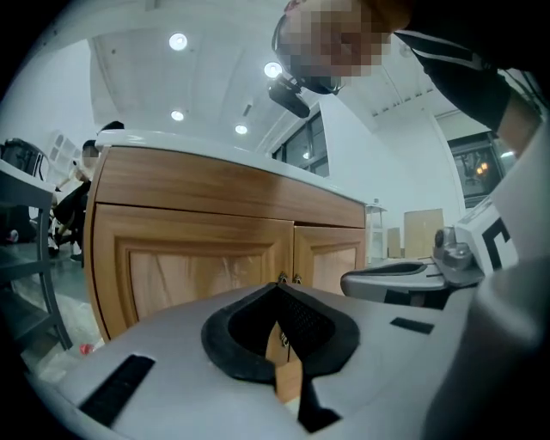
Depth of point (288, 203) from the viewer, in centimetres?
20.6 cm from the camera.
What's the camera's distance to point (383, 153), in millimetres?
It's roughly 1797 mm from the lens.
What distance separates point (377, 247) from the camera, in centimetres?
The depth is 172.3 cm.
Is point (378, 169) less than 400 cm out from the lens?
yep
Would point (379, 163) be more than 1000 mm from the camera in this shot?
yep
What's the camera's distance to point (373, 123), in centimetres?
It's 185.8 cm away.
